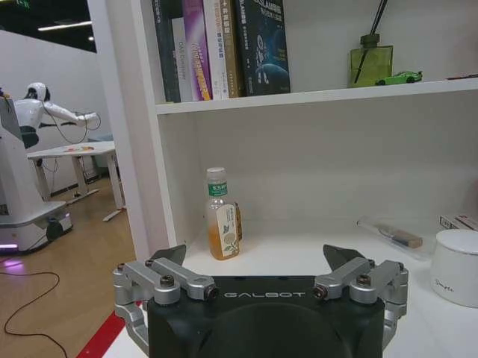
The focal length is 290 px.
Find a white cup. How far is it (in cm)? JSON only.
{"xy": [457, 265], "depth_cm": 43.8}
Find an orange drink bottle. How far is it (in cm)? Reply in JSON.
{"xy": [222, 224], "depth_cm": 61.5}
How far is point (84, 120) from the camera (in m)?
2.75
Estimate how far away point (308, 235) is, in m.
0.72
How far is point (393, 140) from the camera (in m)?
0.72
